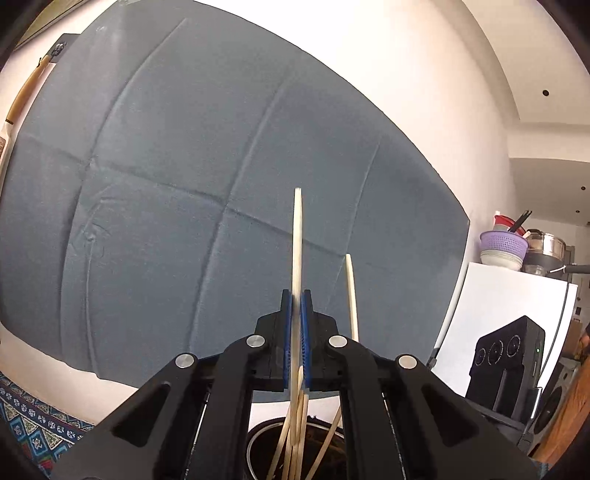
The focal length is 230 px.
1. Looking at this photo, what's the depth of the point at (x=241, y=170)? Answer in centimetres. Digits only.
27.7
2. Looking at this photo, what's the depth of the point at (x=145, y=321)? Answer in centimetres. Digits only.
23.7
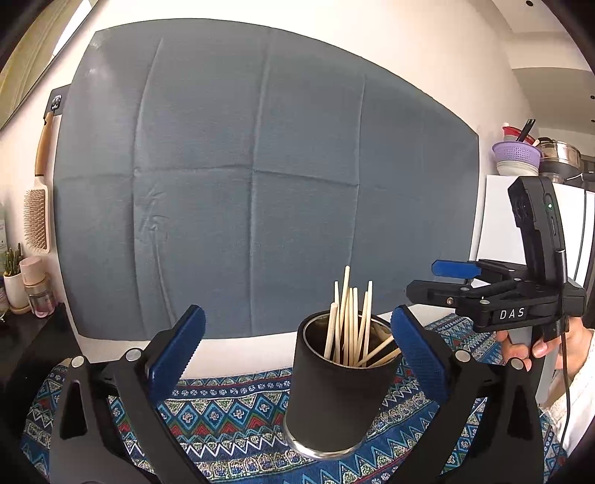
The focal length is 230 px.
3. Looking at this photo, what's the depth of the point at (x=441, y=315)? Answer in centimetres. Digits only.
57.1
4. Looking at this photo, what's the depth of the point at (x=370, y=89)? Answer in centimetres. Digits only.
39.5
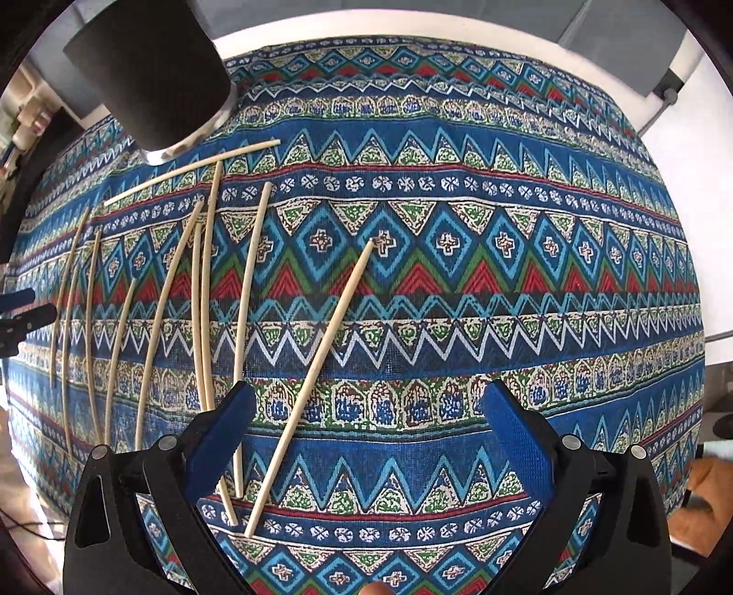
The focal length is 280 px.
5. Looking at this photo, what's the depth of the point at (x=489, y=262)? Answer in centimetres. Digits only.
15.1
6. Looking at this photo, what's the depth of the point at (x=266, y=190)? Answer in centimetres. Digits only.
16.3
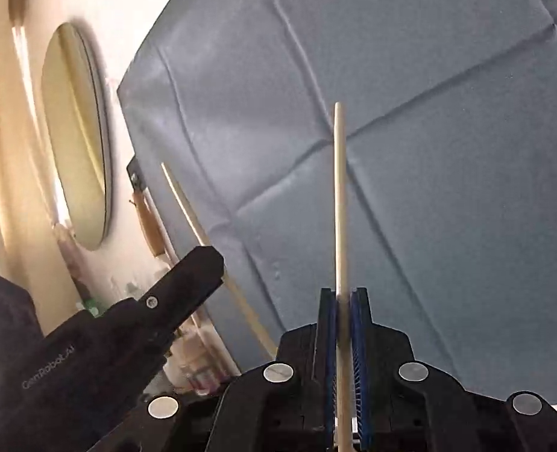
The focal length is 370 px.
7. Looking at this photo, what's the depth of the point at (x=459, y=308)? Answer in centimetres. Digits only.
28.9
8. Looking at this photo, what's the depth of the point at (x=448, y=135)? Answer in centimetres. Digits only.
25.1
